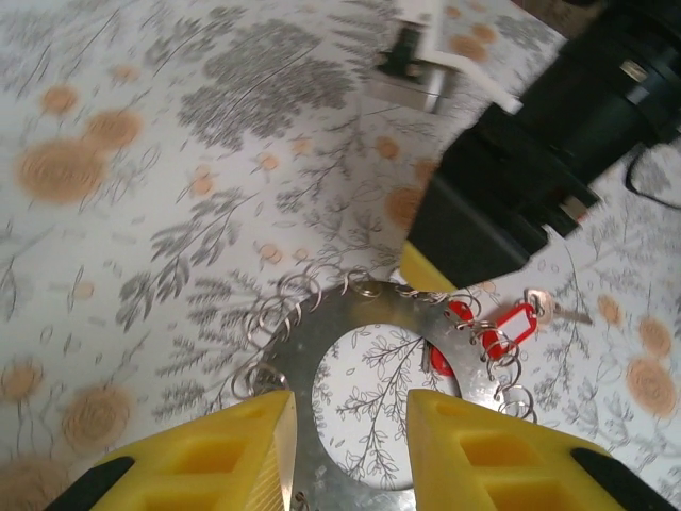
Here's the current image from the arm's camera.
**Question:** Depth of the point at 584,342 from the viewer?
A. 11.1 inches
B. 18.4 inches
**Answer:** A

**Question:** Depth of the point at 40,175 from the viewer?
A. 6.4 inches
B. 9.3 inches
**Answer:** B

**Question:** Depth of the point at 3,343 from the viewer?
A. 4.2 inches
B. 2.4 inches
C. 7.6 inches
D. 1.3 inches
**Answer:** C

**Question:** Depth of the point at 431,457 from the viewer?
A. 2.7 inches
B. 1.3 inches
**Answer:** A

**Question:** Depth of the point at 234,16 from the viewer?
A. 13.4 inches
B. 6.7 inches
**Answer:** A

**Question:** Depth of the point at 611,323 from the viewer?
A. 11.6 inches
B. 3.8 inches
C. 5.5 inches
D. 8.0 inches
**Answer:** A

